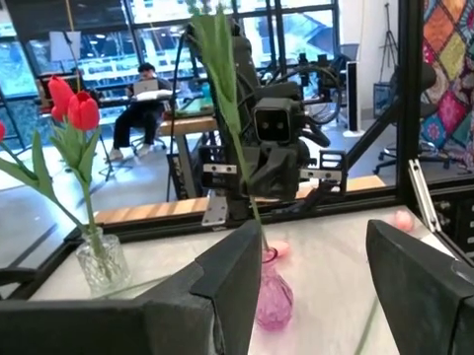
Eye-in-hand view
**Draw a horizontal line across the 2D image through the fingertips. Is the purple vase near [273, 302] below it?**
yes

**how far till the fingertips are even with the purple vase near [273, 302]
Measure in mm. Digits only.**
233

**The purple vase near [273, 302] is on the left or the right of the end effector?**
left

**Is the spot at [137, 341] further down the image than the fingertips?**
yes

